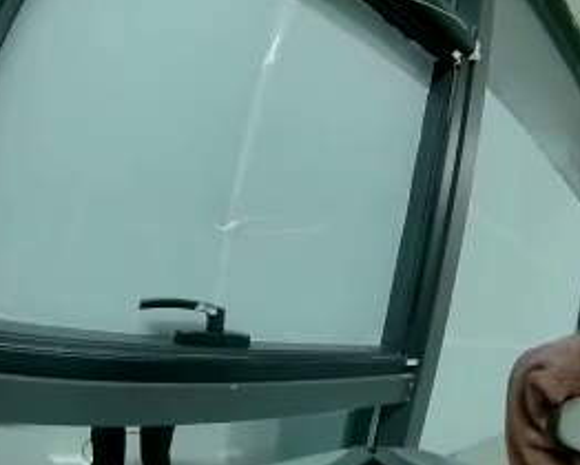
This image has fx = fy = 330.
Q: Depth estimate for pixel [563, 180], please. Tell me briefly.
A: 1320 mm, roughly.
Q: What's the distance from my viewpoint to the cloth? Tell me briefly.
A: Roughly 115 mm.
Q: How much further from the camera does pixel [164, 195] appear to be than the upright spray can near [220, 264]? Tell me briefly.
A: I can't see the upright spray can here.
